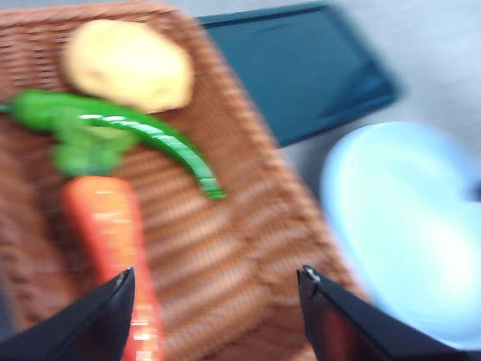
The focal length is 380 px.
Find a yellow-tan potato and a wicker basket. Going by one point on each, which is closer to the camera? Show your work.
Yellow-tan potato: pixel (124, 63), depth ≈ 26.8 cm
Wicker basket: pixel (224, 258), depth ≈ 29.8 cm
Comparison: 26.8 < 29.8
Answer: yellow-tan potato
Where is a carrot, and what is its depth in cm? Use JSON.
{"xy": [100, 204], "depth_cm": 24.3}
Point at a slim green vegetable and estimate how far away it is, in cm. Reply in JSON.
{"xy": [40, 109], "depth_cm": 26.6}
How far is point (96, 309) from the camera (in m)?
0.086
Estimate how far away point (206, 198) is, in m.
0.314
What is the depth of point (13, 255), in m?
0.200
